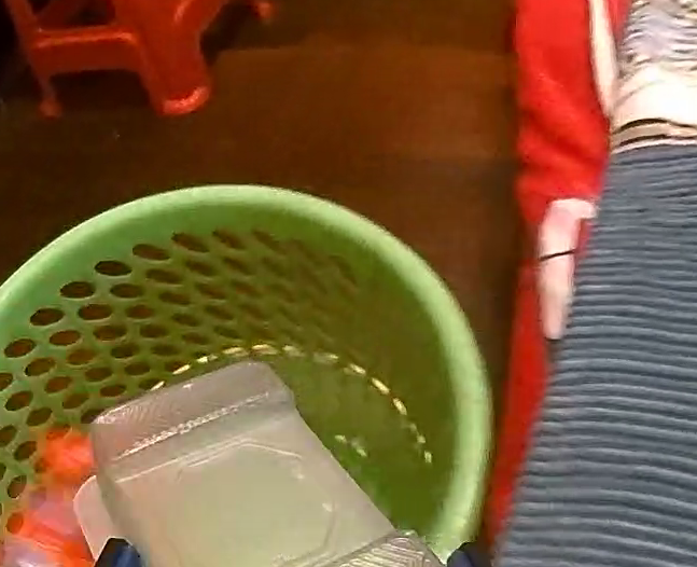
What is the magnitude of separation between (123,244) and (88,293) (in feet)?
0.135

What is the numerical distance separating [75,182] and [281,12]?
52.5 cm

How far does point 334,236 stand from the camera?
317 millimetres

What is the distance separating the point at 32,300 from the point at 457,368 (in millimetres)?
224

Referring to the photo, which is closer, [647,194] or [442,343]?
[647,194]

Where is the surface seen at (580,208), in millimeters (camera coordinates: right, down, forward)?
(85, -29, 234)

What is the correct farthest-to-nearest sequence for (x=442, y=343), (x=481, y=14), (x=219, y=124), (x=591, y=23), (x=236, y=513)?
(x=481, y=14) → (x=219, y=124) → (x=591, y=23) → (x=442, y=343) → (x=236, y=513)

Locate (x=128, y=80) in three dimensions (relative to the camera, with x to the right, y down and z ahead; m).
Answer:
(-0.403, -0.395, 1.168)

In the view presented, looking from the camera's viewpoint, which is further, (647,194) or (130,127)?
(130,127)

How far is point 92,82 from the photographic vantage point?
119.1 centimetres

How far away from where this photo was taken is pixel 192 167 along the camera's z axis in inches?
38.94

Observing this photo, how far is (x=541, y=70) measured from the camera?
30.9 centimetres

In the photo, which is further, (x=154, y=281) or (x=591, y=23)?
(x=154, y=281)

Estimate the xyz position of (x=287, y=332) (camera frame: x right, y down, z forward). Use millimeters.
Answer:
(-39, 31, 420)

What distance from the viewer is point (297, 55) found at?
3.710 feet

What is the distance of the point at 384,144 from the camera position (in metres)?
0.962

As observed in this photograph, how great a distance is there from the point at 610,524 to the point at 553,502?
0.018 meters

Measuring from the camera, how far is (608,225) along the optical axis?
8.38 inches

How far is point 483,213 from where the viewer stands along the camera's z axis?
0.861 meters

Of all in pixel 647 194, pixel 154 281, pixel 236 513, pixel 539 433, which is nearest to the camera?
pixel 236 513

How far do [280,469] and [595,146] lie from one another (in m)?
0.203

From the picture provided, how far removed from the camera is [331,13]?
3.947 ft

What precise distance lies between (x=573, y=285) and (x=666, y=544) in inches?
3.61
